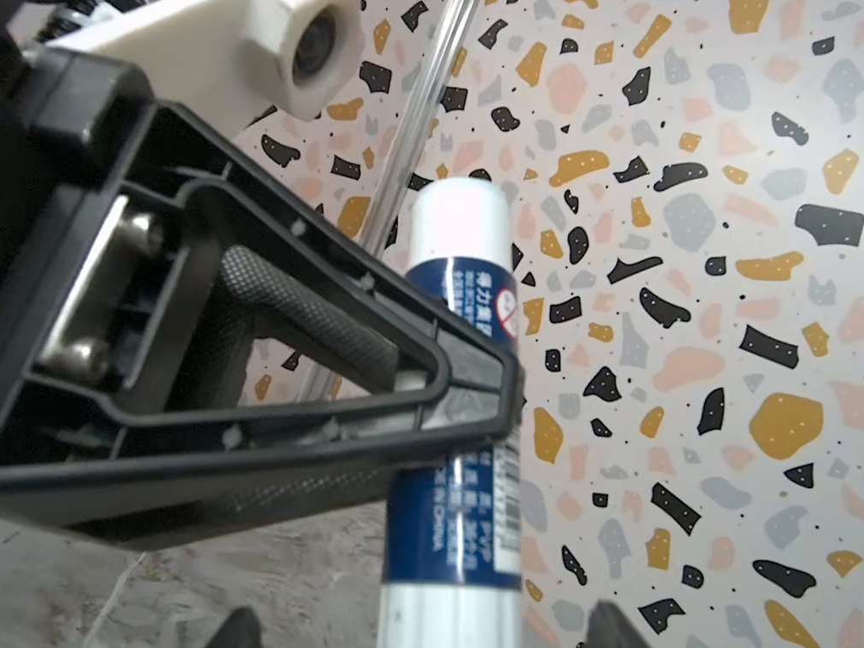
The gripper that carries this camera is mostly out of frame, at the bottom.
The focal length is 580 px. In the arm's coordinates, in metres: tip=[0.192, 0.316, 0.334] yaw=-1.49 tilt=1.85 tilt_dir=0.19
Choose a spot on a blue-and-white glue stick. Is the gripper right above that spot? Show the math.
Blue-and-white glue stick: pixel (456, 508)
Going straight down, the gripper lands at: (418, 634)
Offset right in the picture ~ -0.001 m
Offset up in the picture ~ 0.005 m
Picture right, in the arm's axes = (cos(yaw), sin(yaw)) = (cos(-1.49), sin(-1.49)) = (0.081, -0.997)
Picture up, in the arm's axes = (-sin(yaw), cos(yaw)) = (0.997, 0.081)
Move = offset right * picture right + offset up * picture up = -0.001 * (0.081, -0.997) + 0.005 * (0.997, 0.081) = (0.005, 0.001) m
Target = tip + move = (0.192, 0.316) + (0.005, 0.001) = (0.197, 0.317) m
Length of the move = sqrt(0.005**2 + 0.001**2) = 0.005 m
Lined up (within 0.02 m)? 0.005 < 0.02, so yes
